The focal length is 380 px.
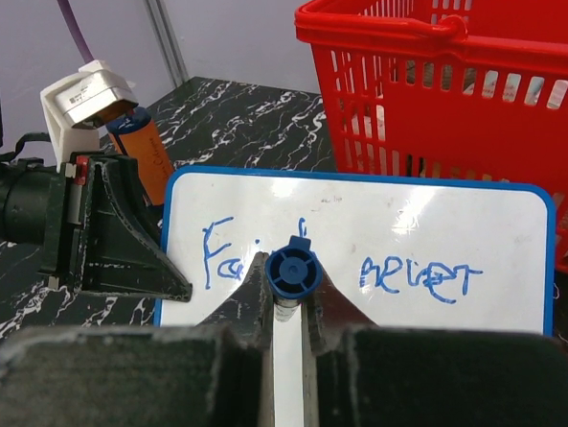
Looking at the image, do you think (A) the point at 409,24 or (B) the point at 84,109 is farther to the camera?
(A) the point at 409,24

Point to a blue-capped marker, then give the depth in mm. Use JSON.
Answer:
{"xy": [292, 272], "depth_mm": 103}

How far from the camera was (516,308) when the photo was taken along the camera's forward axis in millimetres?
264

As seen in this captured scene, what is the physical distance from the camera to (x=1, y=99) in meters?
0.61

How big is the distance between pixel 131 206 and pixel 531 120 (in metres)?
0.32

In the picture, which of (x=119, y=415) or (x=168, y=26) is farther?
(x=168, y=26)

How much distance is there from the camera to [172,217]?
31.0cm

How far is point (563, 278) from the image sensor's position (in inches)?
14.77

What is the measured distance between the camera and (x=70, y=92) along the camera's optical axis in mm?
254

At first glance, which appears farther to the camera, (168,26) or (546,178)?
(168,26)

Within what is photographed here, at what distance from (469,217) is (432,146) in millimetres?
107

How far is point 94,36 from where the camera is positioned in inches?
27.84

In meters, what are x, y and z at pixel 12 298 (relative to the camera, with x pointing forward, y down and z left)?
(0.462, 0.104, 0.330)

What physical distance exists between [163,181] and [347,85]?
0.28m

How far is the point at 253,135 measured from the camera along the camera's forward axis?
0.66 meters

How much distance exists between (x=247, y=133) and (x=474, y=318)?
50.0 centimetres

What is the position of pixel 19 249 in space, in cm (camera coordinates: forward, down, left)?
(52.6, 5.1, 36.6)

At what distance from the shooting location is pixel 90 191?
26.3cm
